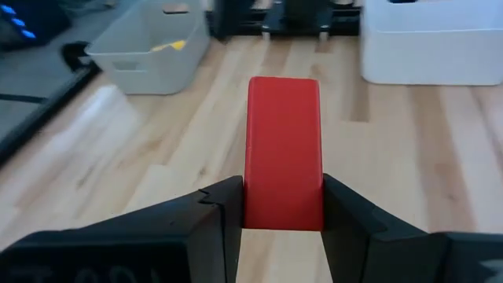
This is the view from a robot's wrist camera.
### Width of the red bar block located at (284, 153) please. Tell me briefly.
The breadth of the red bar block located at (284, 153) is about 3.0 centimeters.

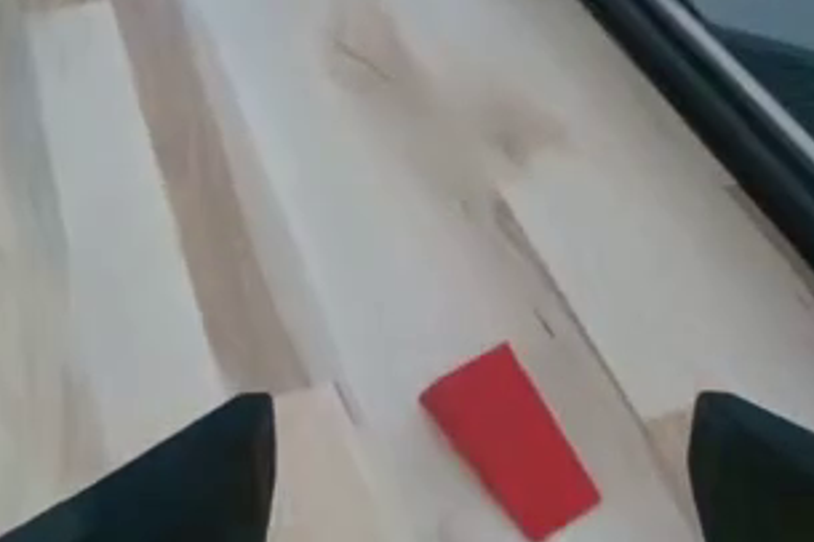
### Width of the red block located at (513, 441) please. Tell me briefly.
The breadth of the red block located at (513, 441) is about 3.2 centimeters.

